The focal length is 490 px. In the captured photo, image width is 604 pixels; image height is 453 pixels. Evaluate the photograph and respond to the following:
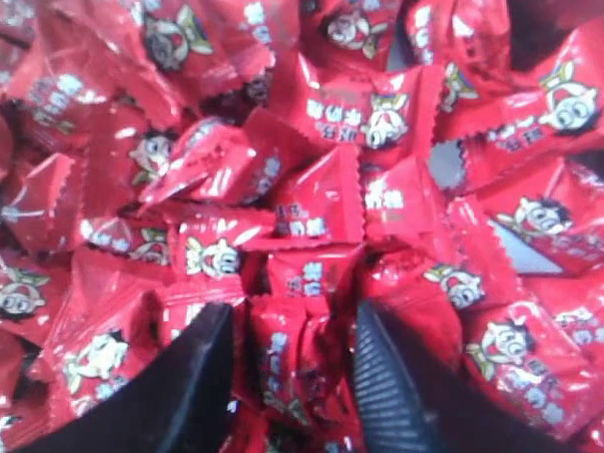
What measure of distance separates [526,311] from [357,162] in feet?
0.18

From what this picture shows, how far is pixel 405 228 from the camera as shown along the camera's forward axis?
12.0cm

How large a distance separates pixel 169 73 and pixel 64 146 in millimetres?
42

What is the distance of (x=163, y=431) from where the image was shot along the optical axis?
0.07 meters

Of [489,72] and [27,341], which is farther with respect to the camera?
[27,341]

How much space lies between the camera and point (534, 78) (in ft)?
0.38

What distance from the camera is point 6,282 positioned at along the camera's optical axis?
0.13 metres

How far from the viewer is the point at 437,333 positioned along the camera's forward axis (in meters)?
0.12

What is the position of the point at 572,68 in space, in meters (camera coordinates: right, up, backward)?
(0.060, 0.035, -0.110)

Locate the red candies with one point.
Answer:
[291, 354]

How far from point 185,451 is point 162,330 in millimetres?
56

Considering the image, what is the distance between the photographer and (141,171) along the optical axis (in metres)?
0.12

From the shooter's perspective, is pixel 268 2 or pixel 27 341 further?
pixel 27 341

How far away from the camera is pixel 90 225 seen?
0.404 feet

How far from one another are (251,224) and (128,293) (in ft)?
0.13

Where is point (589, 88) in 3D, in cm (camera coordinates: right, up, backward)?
(6.4, 3.1, -11.0)

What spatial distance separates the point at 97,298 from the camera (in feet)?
0.43

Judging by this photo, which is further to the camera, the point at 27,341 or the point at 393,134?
the point at 27,341
